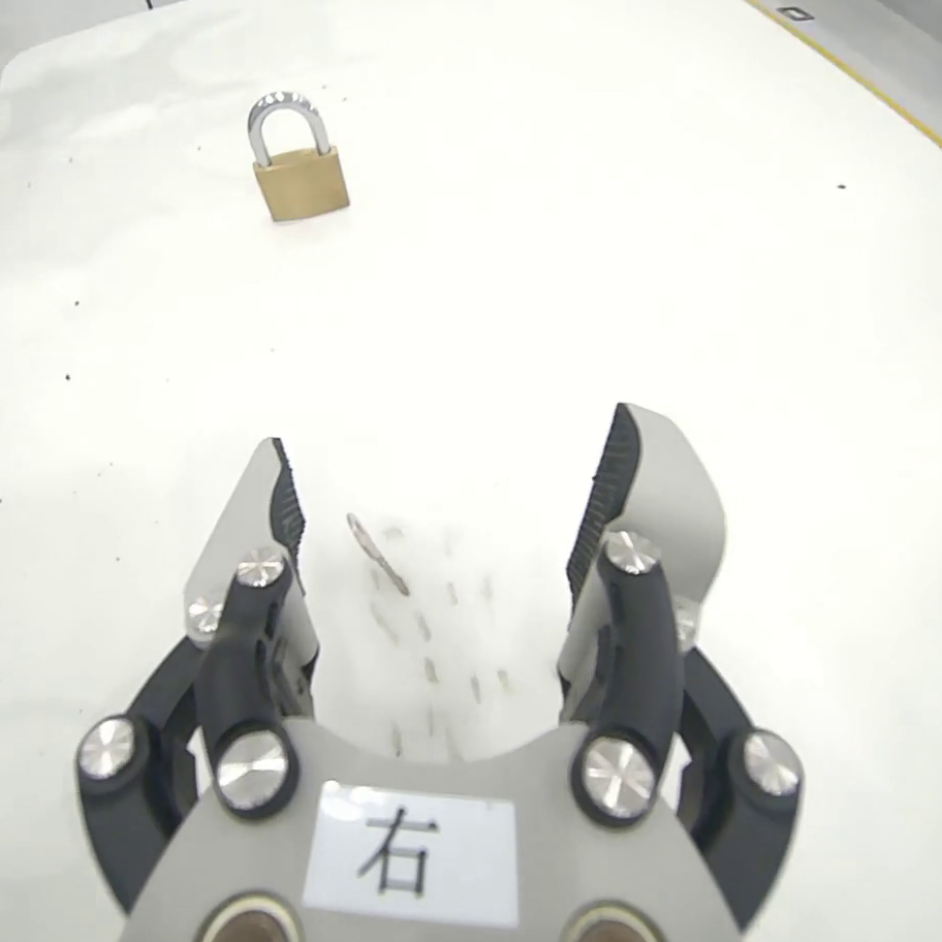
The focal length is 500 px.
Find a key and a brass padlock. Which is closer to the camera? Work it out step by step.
Key: at (374, 552), depth ~ 18.5 cm
Brass padlock: at (297, 181), depth ~ 25.6 cm
Comparison: 18.5 < 25.6
Answer: key
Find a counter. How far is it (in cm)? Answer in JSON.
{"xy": [576, 224], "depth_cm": 26.2}
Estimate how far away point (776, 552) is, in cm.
17.9
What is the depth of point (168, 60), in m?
0.38
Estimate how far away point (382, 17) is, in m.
0.38
